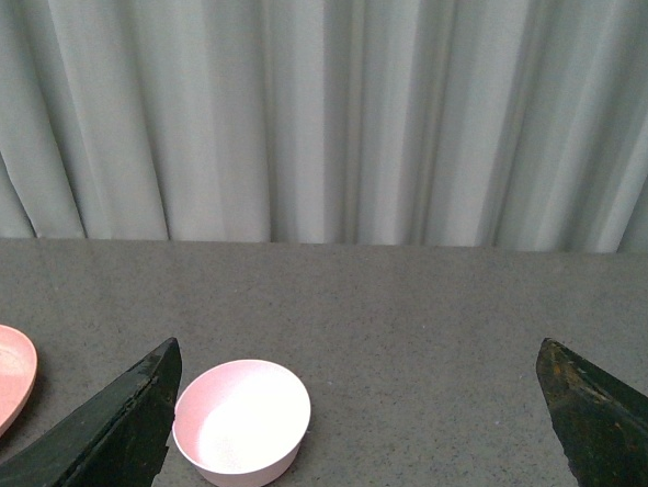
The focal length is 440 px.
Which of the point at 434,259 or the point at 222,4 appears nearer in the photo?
the point at 222,4

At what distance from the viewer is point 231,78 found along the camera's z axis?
23.75 inches

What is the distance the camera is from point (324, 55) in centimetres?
59.7

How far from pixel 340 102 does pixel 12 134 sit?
47.9cm

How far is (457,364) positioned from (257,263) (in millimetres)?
332

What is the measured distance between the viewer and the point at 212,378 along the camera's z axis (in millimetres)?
433

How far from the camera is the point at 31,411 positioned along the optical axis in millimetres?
431

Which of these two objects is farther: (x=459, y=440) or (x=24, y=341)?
(x=24, y=341)

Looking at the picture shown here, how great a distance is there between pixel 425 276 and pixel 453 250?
0.102 metres

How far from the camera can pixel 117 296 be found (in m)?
0.601

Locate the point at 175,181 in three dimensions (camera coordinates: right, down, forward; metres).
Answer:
(-0.237, -0.099, 0.694)

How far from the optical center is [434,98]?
26.06 inches

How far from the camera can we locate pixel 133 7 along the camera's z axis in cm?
57.1

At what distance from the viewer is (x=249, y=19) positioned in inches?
22.69

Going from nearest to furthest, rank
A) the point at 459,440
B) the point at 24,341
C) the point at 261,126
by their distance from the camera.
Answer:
the point at 459,440 → the point at 24,341 → the point at 261,126

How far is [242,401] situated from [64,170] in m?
0.494

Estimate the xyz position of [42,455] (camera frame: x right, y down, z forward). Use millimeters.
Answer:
(-42, 32, 63)
